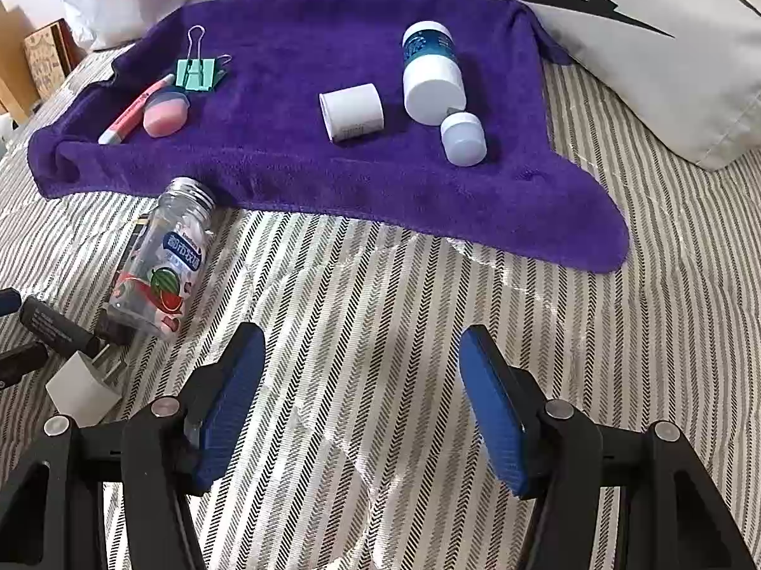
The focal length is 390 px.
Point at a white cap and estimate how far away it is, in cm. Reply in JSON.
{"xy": [462, 132], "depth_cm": 19.4}
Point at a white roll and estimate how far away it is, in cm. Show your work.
Position in the image: (353, 112)
Edges: (324, 119), (381, 106)
Size in pixels = sqrt((381 - 324)**2 + (119 - 106)**2) = 58 px
True size ~ 3.3 cm
Distance from the camera = focal length * true size / size in pixels = 390 * 3.3 / 58 = 22.2 cm
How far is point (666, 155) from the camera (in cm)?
20.6
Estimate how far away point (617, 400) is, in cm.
13.3
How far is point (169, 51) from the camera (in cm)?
31.3
